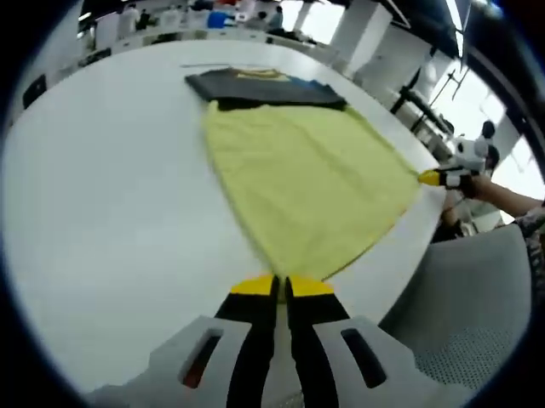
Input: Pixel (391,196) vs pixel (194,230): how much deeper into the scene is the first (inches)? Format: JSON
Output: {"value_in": 4.0}
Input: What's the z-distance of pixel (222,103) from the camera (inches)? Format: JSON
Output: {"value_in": 8.9}
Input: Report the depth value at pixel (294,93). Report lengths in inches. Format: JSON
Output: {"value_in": 12.1}
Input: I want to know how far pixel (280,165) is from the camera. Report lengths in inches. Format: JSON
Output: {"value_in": 7.4}
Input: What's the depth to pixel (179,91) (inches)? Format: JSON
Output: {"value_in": 9.0}
